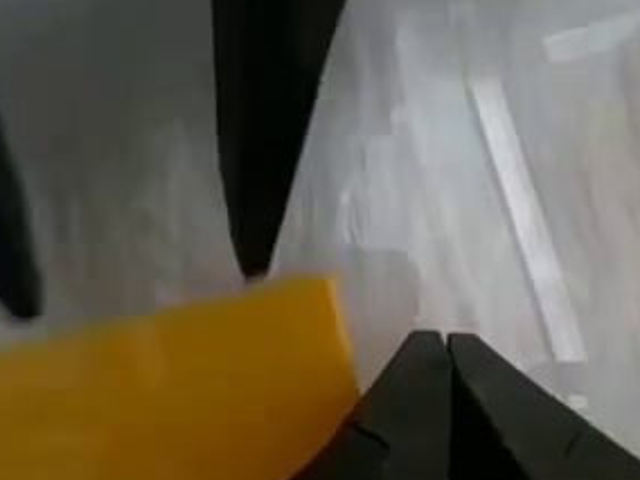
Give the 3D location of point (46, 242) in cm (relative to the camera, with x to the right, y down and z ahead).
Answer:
(-4.9, 0.0, 13.6)

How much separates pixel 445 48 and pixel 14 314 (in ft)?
0.292

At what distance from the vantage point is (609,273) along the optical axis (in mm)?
135

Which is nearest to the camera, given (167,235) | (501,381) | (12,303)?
(501,381)

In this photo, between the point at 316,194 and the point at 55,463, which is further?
the point at 316,194

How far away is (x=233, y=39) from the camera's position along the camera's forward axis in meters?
0.097

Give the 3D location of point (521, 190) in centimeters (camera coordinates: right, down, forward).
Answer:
(3.8, -0.9, 13.6)

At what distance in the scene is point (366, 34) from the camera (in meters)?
0.140

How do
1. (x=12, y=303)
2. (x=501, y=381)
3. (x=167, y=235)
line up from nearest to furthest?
(x=501, y=381)
(x=12, y=303)
(x=167, y=235)

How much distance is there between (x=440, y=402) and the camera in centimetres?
8.0

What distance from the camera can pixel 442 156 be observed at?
137 millimetres

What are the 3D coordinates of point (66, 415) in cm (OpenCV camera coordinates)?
(-3.3, 2.3, 9.8)

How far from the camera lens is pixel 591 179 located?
0.448 feet

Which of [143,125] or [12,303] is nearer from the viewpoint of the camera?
[12,303]

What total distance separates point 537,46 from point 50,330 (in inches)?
4.15

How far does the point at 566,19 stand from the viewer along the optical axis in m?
0.140

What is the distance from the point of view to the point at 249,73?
96mm

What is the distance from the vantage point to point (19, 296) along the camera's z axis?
10.5 cm

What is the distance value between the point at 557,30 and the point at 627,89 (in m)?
0.018

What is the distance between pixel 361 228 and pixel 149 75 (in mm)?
49

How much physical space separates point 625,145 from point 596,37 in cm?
2.2

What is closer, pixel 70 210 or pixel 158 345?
pixel 158 345
